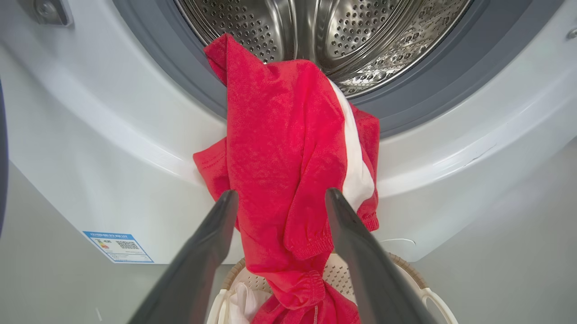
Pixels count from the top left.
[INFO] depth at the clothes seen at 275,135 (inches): 8.7
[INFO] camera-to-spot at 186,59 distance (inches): 8.2
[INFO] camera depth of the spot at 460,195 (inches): 10.9
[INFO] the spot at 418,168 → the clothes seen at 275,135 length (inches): 7.2
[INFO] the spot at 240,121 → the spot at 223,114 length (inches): 1.5
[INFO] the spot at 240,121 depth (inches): 8.6
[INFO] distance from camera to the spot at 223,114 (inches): 9.7
